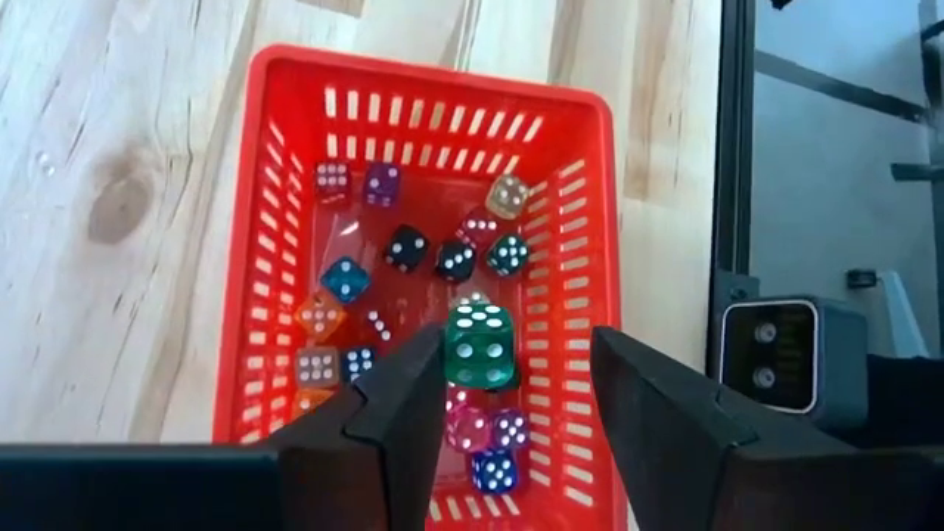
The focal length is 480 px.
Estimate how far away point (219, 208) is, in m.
0.181
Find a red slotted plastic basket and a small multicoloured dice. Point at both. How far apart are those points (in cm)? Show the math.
Red slotted plastic basket: at (351, 109), depth: about 16.3 cm
Small multicoloured dice: at (493, 462), depth: about 17.6 cm
Offset across the image: about 13.5 cm
Depth offset = 17.6 - 16.3 = 1.3 cm
Distance = sqrt(offset across the image^2 + depth offset^2) = sqrt(13.5^2 + 1.3^2) = 13.6 cm
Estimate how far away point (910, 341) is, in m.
1.300
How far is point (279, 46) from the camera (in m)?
0.137
